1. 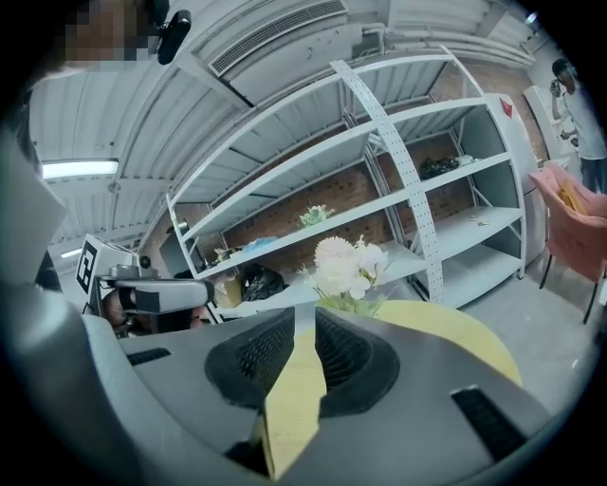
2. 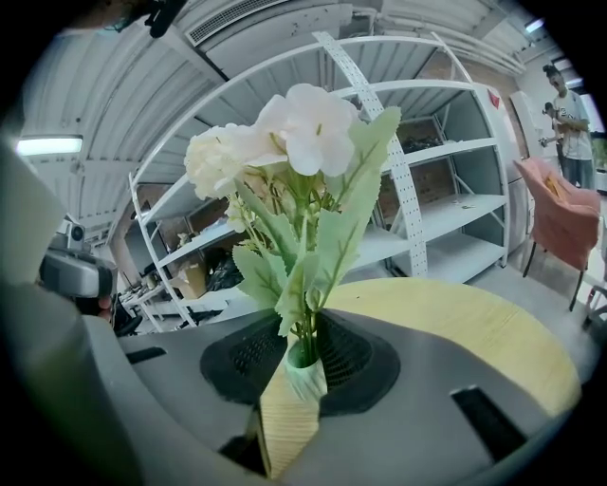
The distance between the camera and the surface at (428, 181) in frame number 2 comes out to one hundred eleven centimetres.
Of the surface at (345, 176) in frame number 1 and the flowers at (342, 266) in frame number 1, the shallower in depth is the flowers at (342, 266) in frame number 1.
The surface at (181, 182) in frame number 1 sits one hundred eighty-five centimetres from the camera.
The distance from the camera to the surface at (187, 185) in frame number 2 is seventy-nine centimetres.
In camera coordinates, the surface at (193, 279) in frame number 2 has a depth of ninety-eight centimetres.
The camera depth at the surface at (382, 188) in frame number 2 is one hundred nineteen centimetres.
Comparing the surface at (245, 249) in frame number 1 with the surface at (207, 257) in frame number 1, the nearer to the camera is the surface at (245, 249) in frame number 1.
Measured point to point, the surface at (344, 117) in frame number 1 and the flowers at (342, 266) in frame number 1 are one hundred fifty-seven centimetres apart.
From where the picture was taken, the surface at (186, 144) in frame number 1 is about one hundred fifty-three centimetres away.
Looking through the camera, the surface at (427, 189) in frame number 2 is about one hundred thirteen centimetres away.
